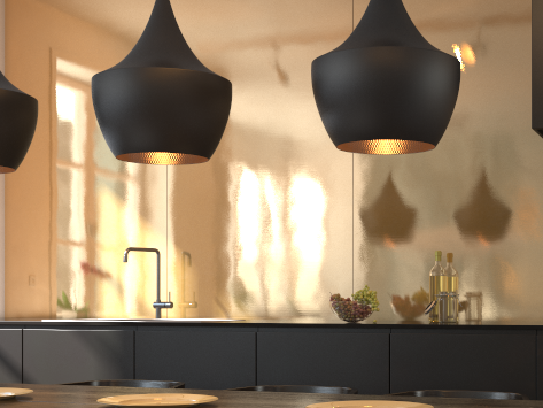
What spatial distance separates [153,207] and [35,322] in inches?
37.9

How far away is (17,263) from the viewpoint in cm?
598

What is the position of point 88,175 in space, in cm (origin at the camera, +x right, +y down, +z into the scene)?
(-101, -15, 582)

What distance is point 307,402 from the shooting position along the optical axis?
10.0 feet

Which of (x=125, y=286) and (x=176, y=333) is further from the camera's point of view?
(x=125, y=286)

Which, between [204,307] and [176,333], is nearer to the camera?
[176,333]

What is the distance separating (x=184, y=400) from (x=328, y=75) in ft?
3.66

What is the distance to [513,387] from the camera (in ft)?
13.3

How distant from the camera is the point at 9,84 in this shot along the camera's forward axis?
3350mm

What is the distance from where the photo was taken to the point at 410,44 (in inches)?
105

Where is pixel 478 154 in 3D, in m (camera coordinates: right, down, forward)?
(1.01, -0.24, 4.92)

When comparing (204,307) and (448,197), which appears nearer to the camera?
(448,197)

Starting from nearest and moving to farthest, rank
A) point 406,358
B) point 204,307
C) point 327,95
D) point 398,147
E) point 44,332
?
point 327,95
point 398,147
point 406,358
point 44,332
point 204,307

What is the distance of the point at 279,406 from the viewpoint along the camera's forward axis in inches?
117

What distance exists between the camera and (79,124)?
5.88m

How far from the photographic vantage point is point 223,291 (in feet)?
17.8

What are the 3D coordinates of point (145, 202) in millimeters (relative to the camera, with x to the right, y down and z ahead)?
(-685, -1, 5662)

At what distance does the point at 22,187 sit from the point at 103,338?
4.85 ft

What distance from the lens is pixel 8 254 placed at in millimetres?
6006

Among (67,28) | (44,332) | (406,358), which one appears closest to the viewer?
(406,358)

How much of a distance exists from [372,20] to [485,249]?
234cm

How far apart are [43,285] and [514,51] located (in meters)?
2.92

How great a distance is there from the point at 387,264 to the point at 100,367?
58.3 inches
